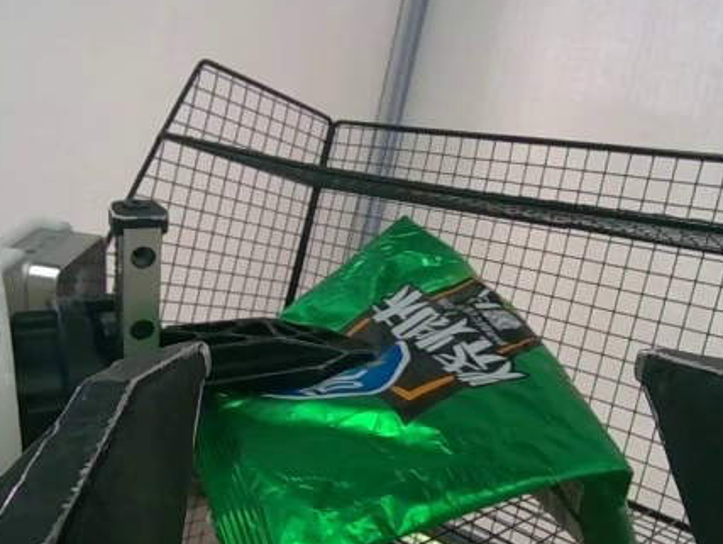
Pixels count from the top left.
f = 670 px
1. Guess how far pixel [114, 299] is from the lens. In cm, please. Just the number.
16.3
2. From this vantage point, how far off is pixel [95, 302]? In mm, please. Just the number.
165
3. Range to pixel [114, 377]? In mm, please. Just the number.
79
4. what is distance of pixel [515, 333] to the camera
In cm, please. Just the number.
18.5
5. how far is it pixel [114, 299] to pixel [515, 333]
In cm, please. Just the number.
10.6
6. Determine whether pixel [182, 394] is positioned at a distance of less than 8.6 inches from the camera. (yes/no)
yes
